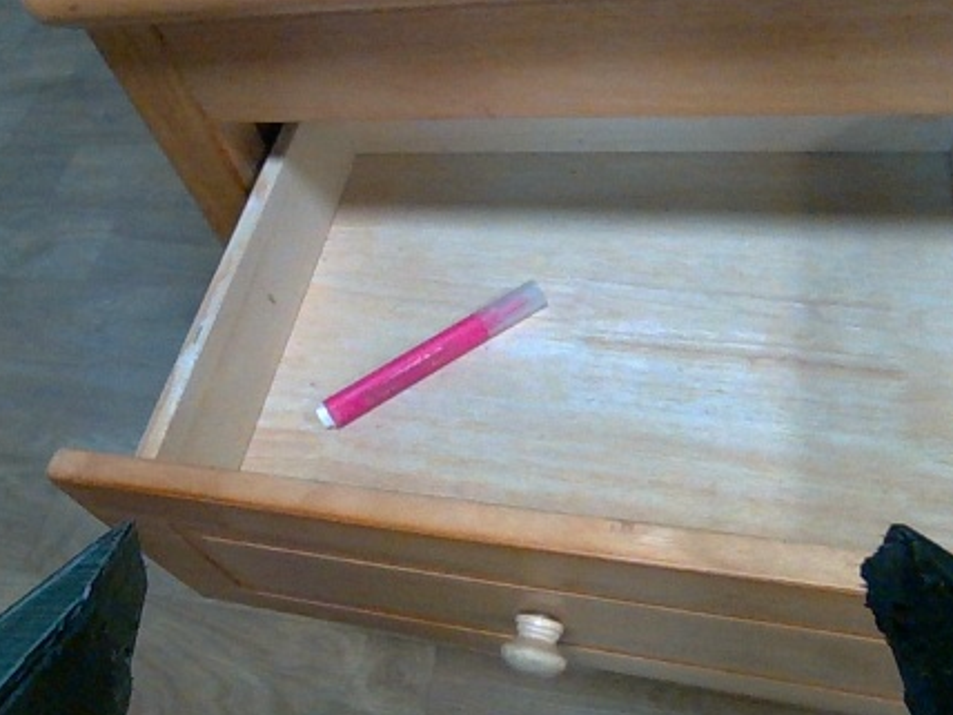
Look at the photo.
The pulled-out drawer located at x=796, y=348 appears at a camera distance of 41cm.
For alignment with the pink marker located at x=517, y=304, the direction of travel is right.
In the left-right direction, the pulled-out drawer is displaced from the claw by 17cm right.
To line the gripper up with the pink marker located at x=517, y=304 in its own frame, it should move 4cm right and 14cm down.
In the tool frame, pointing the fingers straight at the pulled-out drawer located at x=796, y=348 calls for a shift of 17cm right and 14cm down.
